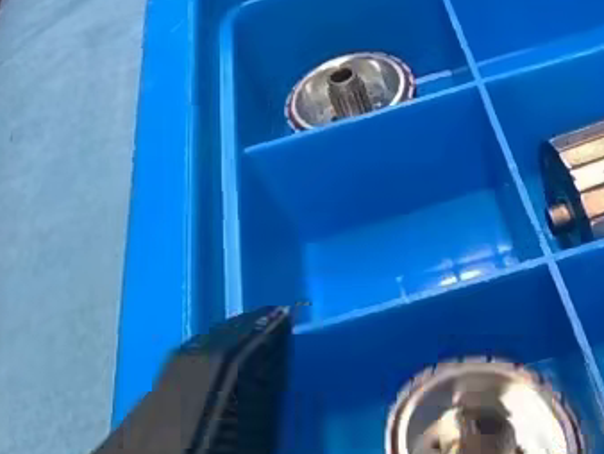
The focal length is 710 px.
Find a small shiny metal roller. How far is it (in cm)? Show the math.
Pixel: (360, 83)
Edge pixels: (286, 103), (408, 69)
Apparent size = √((408 − 286)² + (103 − 69)²) = 127 px
Real size ≈ 3.2 cm
Depth = focal length × real size / apparent size = 710 × 3.2 / 127 = 17.9 cm
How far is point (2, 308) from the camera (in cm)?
20.6
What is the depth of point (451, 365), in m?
0.128
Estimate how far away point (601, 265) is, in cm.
12.6
